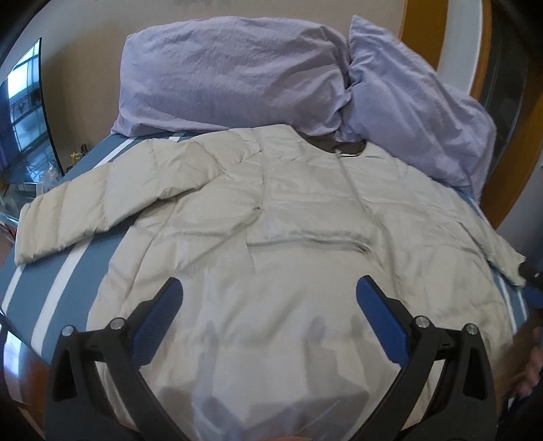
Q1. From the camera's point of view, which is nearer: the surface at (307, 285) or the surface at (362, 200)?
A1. The surface at (307, 285).

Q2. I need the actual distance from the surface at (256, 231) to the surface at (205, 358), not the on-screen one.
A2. 12.8 cm.

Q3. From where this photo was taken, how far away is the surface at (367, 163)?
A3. 40.8 cm.

